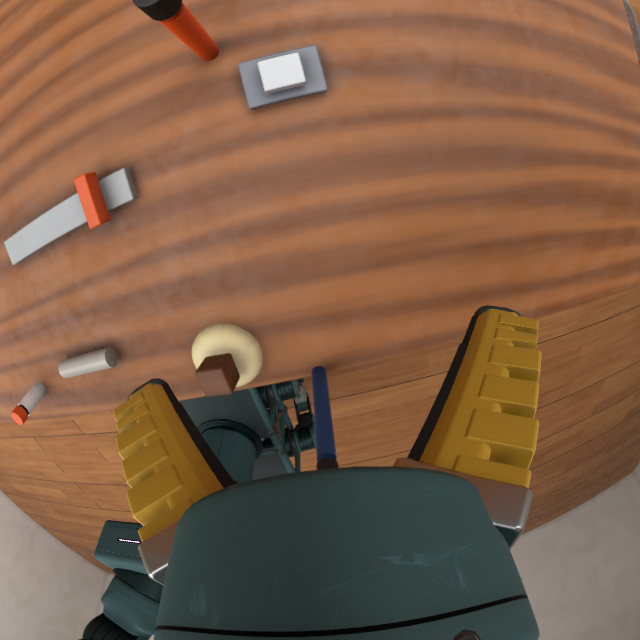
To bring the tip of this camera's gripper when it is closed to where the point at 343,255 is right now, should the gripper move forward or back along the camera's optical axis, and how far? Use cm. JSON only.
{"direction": "forward", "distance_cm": 20.5}

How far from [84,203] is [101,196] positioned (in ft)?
0.067

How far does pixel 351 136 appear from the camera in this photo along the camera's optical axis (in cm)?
26.5

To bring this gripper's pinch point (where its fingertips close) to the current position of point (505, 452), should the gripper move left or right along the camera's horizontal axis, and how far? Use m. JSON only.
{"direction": "right", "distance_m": 0.038}

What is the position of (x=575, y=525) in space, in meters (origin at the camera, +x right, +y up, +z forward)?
(3.206, -2.579, 2.553)

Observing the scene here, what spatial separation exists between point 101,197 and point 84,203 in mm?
20

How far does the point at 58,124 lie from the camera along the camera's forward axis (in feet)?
0.731

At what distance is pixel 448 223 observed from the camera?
0.309 metres

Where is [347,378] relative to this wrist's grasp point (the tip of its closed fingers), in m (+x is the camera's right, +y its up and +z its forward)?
(0.119, -0.232, 1.267)

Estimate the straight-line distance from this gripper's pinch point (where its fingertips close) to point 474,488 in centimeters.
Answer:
7.5

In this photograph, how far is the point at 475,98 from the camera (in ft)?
0.804

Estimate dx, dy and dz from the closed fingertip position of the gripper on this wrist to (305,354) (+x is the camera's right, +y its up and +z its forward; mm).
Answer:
(-17, -18, 258)

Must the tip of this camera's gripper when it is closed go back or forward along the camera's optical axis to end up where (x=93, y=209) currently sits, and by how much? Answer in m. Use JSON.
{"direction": "forward", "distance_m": 0.128}

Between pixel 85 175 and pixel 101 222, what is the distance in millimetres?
51

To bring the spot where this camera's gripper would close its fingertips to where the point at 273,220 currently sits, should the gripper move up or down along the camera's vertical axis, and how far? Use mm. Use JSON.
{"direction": "up", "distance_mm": 118}

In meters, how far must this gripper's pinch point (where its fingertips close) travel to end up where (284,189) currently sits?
0.226

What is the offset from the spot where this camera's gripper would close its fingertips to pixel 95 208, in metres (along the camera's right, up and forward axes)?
(-0.216, 0.129, 0.128)

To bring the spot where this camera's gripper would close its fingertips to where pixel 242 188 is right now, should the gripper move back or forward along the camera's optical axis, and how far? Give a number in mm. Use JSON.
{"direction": "forward", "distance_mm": 167}

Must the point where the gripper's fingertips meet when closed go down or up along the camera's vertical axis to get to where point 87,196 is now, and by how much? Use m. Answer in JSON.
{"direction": "up", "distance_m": 0.140}

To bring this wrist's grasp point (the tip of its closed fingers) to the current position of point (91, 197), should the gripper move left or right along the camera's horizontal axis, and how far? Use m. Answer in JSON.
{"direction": "left", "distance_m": 0.218}
